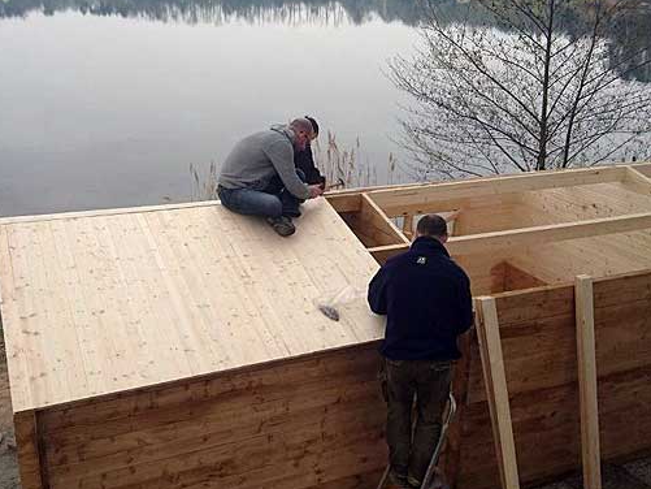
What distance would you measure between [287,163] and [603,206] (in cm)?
342

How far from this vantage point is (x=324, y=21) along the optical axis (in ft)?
147

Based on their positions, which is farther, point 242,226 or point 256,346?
point 242,226

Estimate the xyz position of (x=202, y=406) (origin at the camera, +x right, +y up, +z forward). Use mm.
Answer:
(-669, -875, 3859)

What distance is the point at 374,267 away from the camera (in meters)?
4.83

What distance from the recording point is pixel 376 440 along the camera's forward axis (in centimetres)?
444

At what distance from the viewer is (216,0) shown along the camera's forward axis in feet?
196

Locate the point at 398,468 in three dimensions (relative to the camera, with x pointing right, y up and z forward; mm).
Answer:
(429, -1321, 4222)

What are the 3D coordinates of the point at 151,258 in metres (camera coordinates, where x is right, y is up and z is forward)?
(-1.16, -0.09, 4.71)

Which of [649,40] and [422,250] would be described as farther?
[649,40]

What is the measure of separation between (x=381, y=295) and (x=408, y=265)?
0.28 metres

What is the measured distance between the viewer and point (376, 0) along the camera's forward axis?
59192mm

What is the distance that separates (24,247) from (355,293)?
219 cm

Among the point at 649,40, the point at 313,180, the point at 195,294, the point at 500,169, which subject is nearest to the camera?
the point at 195,294

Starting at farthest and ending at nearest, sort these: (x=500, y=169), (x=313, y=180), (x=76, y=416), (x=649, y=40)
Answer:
(x=500, y=169), (x=649, y=40), (x=313, y=180), (x=76, y=416)

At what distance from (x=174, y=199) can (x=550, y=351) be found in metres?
10.2

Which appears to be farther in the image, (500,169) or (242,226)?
(500,169)

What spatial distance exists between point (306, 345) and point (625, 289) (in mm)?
2319

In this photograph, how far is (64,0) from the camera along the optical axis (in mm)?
61724

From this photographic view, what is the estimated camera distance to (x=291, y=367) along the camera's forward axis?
4019 millimetres

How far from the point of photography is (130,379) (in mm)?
3705

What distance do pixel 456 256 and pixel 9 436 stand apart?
156 inches

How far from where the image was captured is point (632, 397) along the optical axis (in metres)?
5.24
